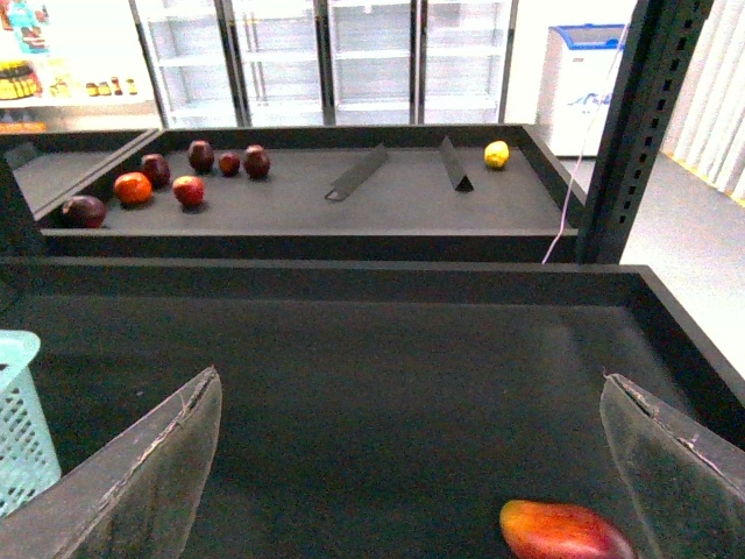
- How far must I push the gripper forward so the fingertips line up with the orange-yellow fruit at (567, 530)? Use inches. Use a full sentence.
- The orange-yellow fruit at (567, 530) lies ahead of the gripper tips, along the gripper axis, by 7.1 inches.
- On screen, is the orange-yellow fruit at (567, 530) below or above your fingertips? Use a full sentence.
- The orange-yellow fruit at (567, 530) appears below the fingertips in the photo.
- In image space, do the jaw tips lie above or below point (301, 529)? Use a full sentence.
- In the picture, the jaw tips are above point (301, 529).
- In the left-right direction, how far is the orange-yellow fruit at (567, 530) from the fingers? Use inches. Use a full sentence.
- For the fingers to line up with the orange-yellow fruit at (567, 530), the hand should shift 6.8 inches right.
